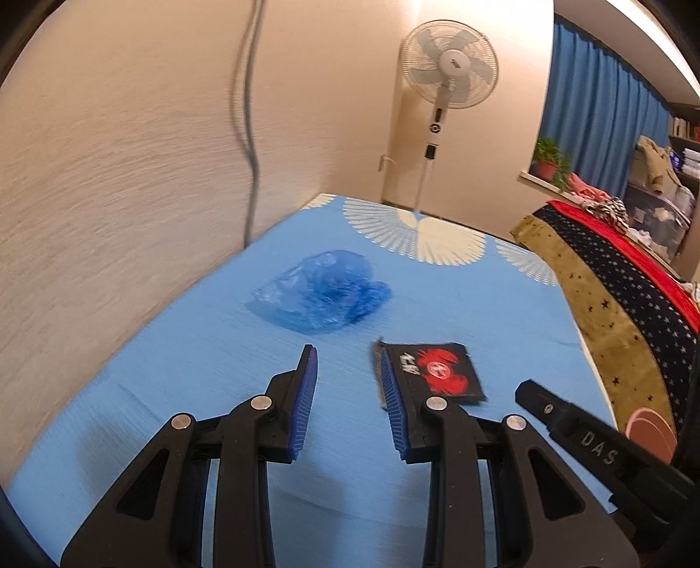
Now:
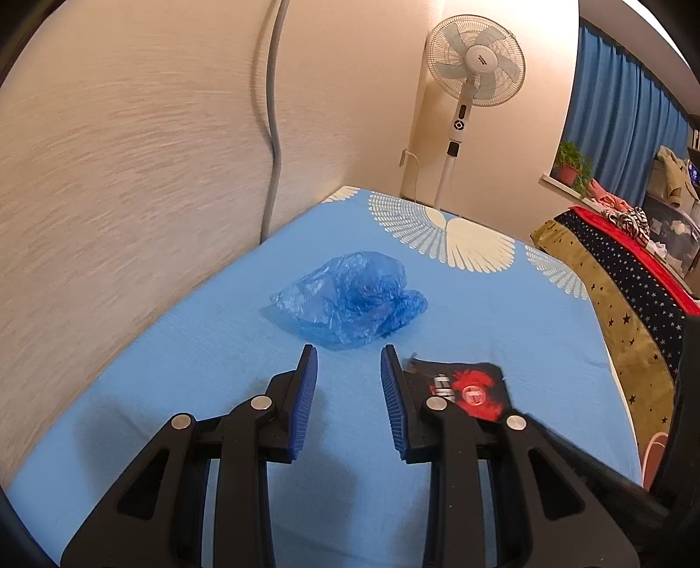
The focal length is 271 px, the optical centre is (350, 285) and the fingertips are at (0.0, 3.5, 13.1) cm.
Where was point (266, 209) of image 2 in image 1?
[248, 219]
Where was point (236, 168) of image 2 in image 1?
[219, 183]
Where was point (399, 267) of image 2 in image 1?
[365, 262]
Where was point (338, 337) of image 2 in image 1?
[311, 323]
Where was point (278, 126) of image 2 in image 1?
[256, 143]
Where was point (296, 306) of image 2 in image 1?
[275, 299]
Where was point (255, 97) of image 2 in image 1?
[234, 119]
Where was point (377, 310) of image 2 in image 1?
[345, 299]
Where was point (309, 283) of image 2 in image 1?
[285, 279]
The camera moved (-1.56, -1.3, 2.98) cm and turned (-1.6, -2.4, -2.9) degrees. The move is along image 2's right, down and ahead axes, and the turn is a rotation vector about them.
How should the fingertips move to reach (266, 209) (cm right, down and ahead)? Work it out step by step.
In image 1: (248, 219)
Lens distortion: small
Without the rotation = (248, 219) rotated by (1.6, 2.4, 2.9) degrees = (264, 207)
Disparity in x = 264 - 266 = -2 px, too small to triangulate
Depth by eye: about 28.0 cm
Right of the camera: about -9.3 cm
Down from the camera: about -8.4 cm
From the fingertips = (right, down, depth) - fingertips = (-9.3, -8.4, 28.0) - (0.0, 3.5, 13.1) = (-9.3, -11.9, 14.9) cm
Between the fingers? no
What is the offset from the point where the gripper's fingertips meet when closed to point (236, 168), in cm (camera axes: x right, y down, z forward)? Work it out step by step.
In image 1: (219, 183)
Lens distortion: too large to triangulate
Depth by eye: about 20.8 cm
Right of the camera: about -10.0 cm
Down from the camera: about -10.3 cm
From the fingertips = (right, down, depth) - fingertips = (-10.0, -10.3, 20.8) - (0.0, 3.5, 13.1) = (-10.0, -13.8, 7.7) cm
Between the fingers? no
